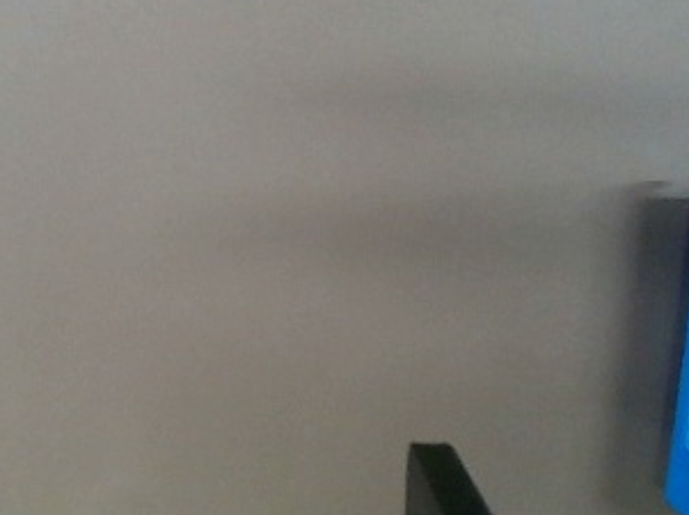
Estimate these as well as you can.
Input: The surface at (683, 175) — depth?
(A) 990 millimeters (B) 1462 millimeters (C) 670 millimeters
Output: (C) 670 millimeters
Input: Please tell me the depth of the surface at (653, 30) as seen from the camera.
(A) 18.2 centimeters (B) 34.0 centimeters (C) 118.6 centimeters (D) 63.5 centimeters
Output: (D) 63.5 centimeters
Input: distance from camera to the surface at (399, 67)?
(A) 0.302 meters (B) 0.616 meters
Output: (B) 0.616 meters
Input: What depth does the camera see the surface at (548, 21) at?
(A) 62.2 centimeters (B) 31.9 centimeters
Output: (A) 62.2 centimeters
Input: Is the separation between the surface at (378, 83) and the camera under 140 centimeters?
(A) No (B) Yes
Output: (B) Yes
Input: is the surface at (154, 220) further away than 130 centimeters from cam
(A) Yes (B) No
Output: (B) No
